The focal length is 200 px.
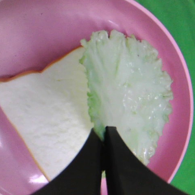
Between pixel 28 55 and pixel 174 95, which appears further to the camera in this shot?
pixel 174 95

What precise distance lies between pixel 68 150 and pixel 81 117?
2.9cm

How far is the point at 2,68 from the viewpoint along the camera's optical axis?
0.162 m

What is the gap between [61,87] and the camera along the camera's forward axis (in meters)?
0.156

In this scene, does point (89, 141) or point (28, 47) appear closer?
point (89, 141)

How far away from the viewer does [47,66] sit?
154mm

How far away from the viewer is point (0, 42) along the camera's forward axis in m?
0.156

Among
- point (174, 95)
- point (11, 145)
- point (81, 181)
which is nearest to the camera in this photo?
point (81, 181)

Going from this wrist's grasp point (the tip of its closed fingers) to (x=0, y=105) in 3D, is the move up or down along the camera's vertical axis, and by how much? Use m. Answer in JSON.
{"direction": "up", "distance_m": 0.020}

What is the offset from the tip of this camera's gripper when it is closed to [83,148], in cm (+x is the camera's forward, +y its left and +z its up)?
(-2.9, 0.9, 0.3)

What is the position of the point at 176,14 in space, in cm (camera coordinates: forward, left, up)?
(20.5, -8.2, 8.7)

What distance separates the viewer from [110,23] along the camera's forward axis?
177mm

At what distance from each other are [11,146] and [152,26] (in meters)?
0.159

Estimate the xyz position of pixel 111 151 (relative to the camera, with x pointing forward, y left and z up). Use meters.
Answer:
(0.090, -0.006, -0.024)

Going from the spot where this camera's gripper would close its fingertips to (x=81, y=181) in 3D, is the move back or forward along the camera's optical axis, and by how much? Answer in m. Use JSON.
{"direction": "back", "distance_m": 0.054}

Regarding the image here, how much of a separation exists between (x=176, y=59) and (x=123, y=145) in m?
0.119

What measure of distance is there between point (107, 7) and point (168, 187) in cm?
14.6

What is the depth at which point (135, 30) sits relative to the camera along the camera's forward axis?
17.8cm

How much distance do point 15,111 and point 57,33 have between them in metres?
0.072

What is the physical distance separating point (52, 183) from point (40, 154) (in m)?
0.100

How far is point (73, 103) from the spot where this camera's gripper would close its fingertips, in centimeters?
4.9

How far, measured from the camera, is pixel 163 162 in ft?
0.653

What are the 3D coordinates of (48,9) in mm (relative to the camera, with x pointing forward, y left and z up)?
(159, 39, 70)

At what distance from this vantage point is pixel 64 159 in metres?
0.167

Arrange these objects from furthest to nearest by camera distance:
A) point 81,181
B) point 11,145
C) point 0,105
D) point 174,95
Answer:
point 174,95 → point 11,145 → point 0,105 → point 81,181

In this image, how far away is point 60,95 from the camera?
0.157m

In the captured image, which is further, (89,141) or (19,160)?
(19,160)
